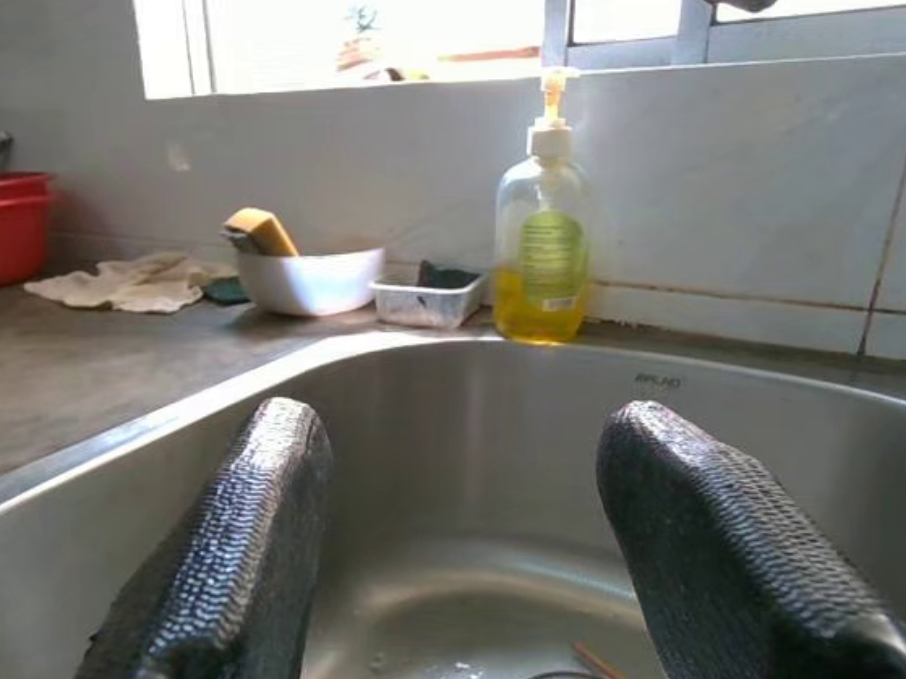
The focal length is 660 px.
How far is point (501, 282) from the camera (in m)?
0.482
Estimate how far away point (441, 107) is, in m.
0.530
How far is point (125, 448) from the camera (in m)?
0.320
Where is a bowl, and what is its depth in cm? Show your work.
Pixel: (331, 284)
Opposite edges: (242, 284), (374, 280)
Apparent size = √((374 − 242)² + (284 − 280)²) = 132 px
Real size ≈ 10.9 cm
Distance from the camera = focal length × real size / apparent size = 660 × 10.9 / 132 = 54.5 cm
